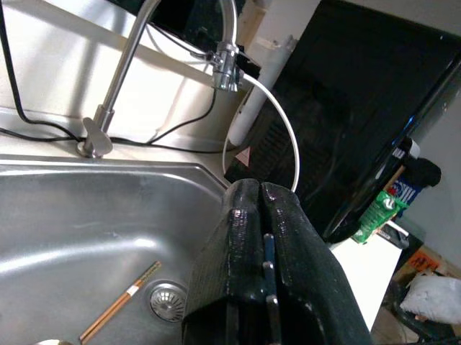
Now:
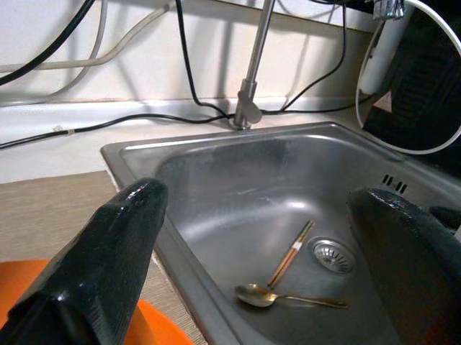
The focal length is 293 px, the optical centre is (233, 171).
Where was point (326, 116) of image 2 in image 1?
[195, 157]
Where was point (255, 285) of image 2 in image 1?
[58, 341]
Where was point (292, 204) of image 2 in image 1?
[142, 242]
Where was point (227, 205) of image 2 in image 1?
[57, 238]
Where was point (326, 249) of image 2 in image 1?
[167, 294]
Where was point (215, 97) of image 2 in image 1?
[66, 115]
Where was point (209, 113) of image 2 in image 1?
[54, 131]
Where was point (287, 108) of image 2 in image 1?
[154, 142]
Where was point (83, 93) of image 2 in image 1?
out of view
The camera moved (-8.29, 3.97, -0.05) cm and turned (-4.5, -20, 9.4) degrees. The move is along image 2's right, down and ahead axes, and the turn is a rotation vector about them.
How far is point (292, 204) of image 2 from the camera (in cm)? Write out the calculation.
In image 1: (142, 242)
Lens distortion: small
Corrected for the turn = (142, 242) rotated by (4.5, 20, -9.4) degrees = (257, 221)
Shift in x = 257 − 292 = -35 px
Pixels from centre = 257 − 233 = 24 px
Depth = (focal length × move right − pixels from centre × move ahead) ÷ shift = (293 × (-8.29) − 24 × (-0.05)) ÷ (-35) = (-2428.97 − (-1.2)) ÷ (-35) = -2427.77 ÷ (-35) = 69.4 cm
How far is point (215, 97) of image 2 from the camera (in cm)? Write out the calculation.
In image 1: (66, 115)
Lens distortion: small
Corrected for the turn = (66, 115) rotated by (4.5, 20, -9.4) degrees = (174, 116)
Shift in x = 174 − 215 = -41 px
Pixels from centre = 174 − 233 = -59 px
Depth = (focal length × move right − pixels from centre × move ahead) ÷ shift = (293 × (-8.29) − (-59) × (-0.05)) ÷ (-41) = (-2428.97 − 2.95) ÷ (-41) = -2431.92 ÷ (-41) = 59.3 cm
